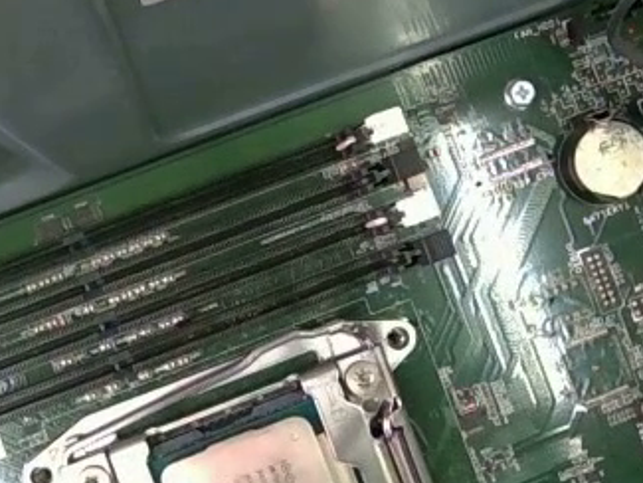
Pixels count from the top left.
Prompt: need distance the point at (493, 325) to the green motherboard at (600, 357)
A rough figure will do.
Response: about 1 inch

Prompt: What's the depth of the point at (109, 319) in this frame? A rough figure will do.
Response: about 7 inches

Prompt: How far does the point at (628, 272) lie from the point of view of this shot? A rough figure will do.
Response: about 8 inches

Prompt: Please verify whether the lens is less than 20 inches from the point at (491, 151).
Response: yep

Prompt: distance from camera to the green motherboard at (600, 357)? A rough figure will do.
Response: about 8 inches

